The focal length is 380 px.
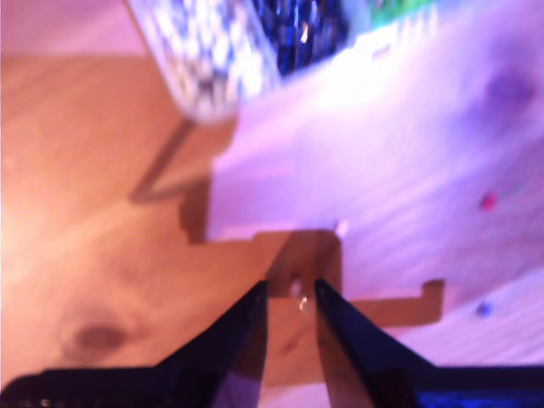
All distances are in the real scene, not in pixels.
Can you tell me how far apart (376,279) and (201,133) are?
7.8 cm

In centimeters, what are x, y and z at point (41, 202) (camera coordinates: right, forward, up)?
(-7.4, 12.1, 0.2)

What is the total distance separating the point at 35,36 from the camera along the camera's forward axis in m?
0.107

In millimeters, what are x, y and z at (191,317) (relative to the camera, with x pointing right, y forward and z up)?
(-31, 136, -39)

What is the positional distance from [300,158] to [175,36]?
0.050 metres

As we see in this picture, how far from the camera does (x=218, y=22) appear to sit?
0.100 metres

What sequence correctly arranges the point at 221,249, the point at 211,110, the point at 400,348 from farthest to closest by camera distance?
the point at 221,249 > the point at 211,110 > the point at 400,348

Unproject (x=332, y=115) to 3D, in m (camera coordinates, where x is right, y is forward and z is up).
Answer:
(0.017, 0.119, 0.029)

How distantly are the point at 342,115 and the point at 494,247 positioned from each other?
0.073m

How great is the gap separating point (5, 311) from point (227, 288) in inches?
2.96

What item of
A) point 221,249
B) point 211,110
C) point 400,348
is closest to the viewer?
point 400,348

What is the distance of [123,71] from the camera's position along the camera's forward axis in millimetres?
111

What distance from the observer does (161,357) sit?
0.140m

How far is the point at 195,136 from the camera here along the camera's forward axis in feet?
0.388

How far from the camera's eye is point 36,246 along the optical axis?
12.5cm

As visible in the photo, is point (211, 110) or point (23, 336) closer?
point (211, 110)

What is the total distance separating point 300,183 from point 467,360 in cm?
9.9

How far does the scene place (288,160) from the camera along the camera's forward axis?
0.402 feet

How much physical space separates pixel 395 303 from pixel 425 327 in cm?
1.6

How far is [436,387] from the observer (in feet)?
0.175

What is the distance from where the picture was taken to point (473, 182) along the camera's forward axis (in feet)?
0.424

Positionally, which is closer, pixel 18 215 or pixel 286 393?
pixel 18 215

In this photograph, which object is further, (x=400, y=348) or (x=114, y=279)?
(x=114, y=279)
